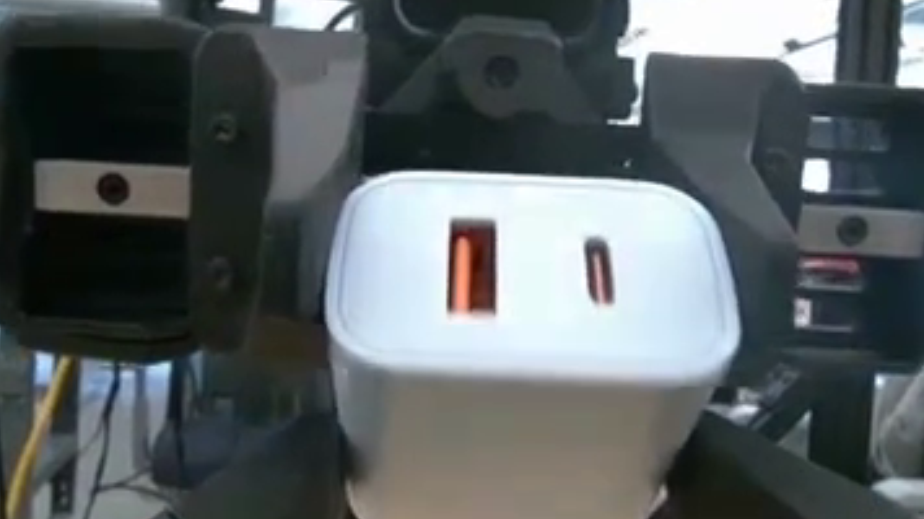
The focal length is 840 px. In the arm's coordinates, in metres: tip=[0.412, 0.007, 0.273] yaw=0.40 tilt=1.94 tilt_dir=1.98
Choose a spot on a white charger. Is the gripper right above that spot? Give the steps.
White charger: pixel (528, 359)
Going straight down, the gripper lands at: (515, 512)
Offset right in the picture: about -0.002 m
Offset up in the picture: about -0.027 m (measured parallel to the ground, though from here the point appears above the landing spot)
Picture right, in the arm's axes = (cos(yaw), sin(yaw)) = (cos(0.40), sin(0.40)) = (0.921, 0.389)
Picture up, in the arm's axes = (-sin(yaw), cos(yaw)) = (-0.389, 0.921)
Move = offset right * picture right + offset up * picture up = -0.002 * (0.921, 0.389) + (-0.027) * (-0.389, 0.921) = (0.009, -0.026) m
Goal = tip + move = (0.412, 0.007) + (0.009, -0.026) = (0.421, -0.019) m
Distance to move = sqrt(0.009^2 + (-0.026)^2) = 0.028 m
Lined up (within 0.02 m)? 0.028 >= 0.02, so no
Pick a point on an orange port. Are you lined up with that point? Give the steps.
Orange port: pixel (473, 271)
Going straight down, the gripper lands at: (515, 512)
Offset right in the picture: about -0.006 m
Offset up in the picture: about -0.020 m (measured parallel to the ground, though from here the point appears above the landing spot)
Picture right, in the arm's axes = (cos(yaw), sin(yaw)) = (cos(0.40), sin(0.40)) = (0.921, 0.389)
Picture up, in the arm's axes = (-sin(yaw), cos(yaw)) = (-0.389, 0.921)
Move = offset right * picture right + offset up * picture up = -0.006 * (0.921, 0.389) + (-0.020) * (-0.389, 0.921) = (0.002, -0.021) m
Goal = tip + move = (0.412, 0.007) + (0.002, -0.021) = (0.414, -0.014) m
Distance to move = sqrt(0.002^2 + (-0.021)^2) = 0.021 m
Lined up (within 0.02 m)? 0.021 >= 0.02, so no
